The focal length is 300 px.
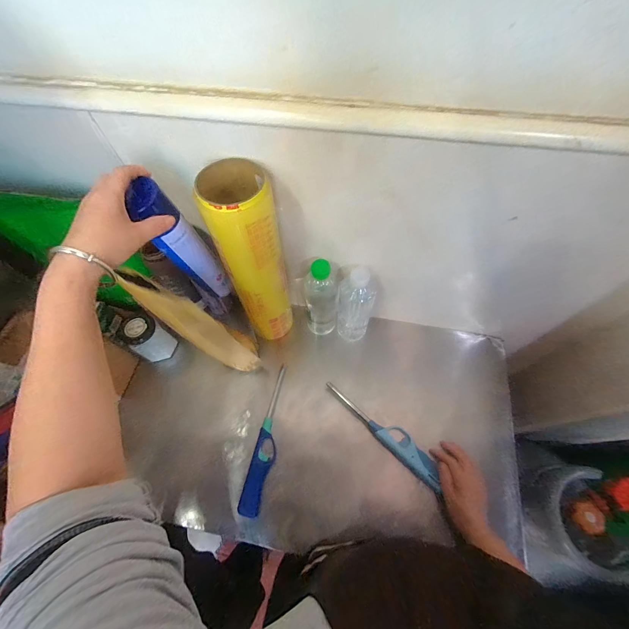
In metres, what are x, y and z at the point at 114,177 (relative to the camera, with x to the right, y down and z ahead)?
(-0.201, -0.137, 0.298)

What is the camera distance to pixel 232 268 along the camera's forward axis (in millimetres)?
437

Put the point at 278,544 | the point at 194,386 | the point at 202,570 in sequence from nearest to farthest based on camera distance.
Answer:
the point at 278,544
the point at 194,386
the point at 202,570

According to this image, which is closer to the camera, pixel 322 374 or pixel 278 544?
pixel 278 544

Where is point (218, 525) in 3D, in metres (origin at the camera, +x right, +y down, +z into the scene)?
(-0.159, 0.350, 0.494)

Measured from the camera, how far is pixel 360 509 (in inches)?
20.06

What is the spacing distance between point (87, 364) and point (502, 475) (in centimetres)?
62.7

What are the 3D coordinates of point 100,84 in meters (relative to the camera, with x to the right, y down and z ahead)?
(-0.244, -0.262, 0.339)

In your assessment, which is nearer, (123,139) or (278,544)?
(123,139)

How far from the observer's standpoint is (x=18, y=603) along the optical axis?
6.82 inches

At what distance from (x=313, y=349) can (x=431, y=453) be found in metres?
0.30

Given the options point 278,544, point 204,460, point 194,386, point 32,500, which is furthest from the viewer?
point 194,386

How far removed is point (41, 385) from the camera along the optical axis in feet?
0.79

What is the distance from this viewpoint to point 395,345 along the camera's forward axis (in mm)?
644

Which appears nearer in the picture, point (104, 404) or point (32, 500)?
point (32, 500)

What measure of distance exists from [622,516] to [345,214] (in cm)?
84.8

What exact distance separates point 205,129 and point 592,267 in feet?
1.99

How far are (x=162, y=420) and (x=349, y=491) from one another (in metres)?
0.37

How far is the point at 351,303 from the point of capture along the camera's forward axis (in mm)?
528

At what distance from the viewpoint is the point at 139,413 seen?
1.870ft

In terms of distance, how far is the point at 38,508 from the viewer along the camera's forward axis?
8.32 inches

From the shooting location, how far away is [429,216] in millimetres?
419
